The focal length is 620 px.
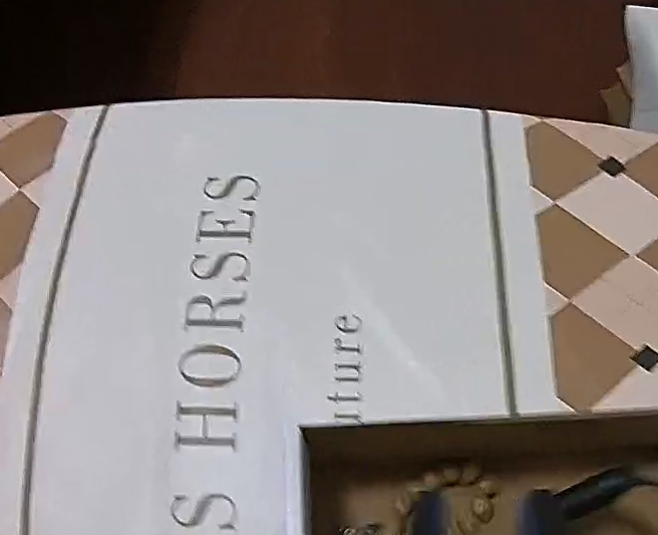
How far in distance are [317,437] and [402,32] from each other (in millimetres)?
948

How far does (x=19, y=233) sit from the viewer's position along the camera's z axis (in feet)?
1.006

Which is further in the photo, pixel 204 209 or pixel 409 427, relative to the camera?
pixel 204 209

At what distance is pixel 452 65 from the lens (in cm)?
98.7

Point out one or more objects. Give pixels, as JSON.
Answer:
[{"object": "beaded bracelet", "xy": [461, 485]}]

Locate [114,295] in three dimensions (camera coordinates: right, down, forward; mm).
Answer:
(-106, 11, 290)

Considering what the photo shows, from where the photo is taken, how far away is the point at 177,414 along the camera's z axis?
0.263 m

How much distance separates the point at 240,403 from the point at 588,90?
941 mm

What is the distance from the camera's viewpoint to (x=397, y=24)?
1.031 meters

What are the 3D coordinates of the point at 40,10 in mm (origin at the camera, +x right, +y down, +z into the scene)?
(-593, -510, 1052)

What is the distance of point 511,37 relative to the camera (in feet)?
3.379

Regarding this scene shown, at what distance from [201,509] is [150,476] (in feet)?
0.088

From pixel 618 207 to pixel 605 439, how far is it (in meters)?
0.150

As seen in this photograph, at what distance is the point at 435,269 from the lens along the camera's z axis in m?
0.297

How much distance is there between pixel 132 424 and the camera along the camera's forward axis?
0.261 meters

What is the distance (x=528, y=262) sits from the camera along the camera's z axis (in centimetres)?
30.0

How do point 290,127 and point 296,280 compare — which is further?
point 290,127

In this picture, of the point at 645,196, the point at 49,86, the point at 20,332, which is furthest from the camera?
the point at 49,86
